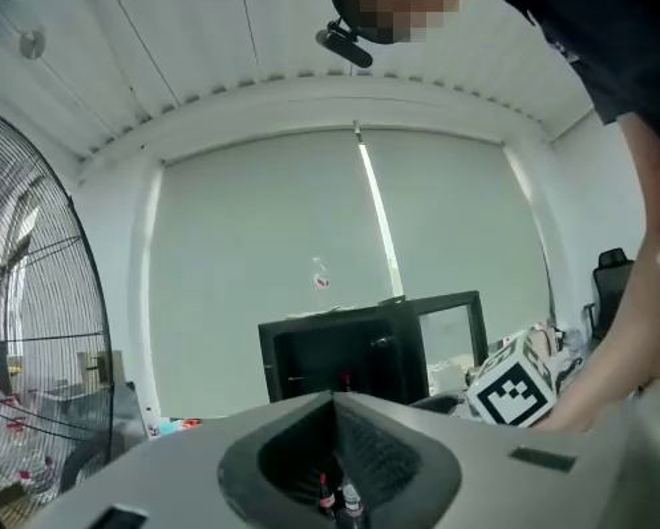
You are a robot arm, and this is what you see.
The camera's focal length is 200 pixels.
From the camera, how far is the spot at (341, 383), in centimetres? Somewhere near 65.7 cm.
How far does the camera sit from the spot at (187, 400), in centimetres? 104.7 cm or so.
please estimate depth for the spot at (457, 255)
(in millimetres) I'd say 1449 mm.
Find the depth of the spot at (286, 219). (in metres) Around 1.452 m.
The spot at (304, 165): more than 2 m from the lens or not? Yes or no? no
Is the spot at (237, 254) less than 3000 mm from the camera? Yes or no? yes
